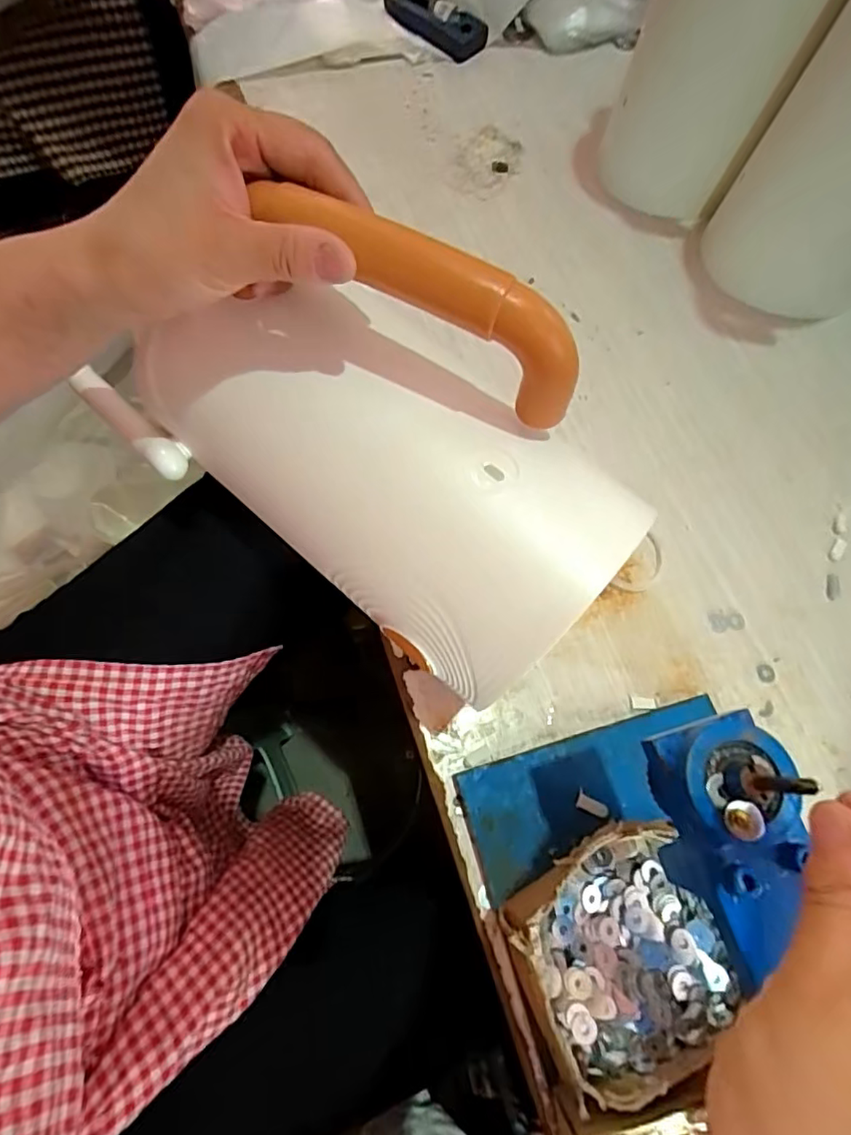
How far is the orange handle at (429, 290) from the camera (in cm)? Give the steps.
Endpoints: (258, 180), (565, 415)
Actual span: about 16.6 cm
Span in pixels = sqrt((565 - 258)^2 + (415 - 180)^2) = 387 px
Focal length: about 570 px
Distance from the camera = focal length * actual span / span in pixels = 570 * 16.6 / 387 = 24.4 cm
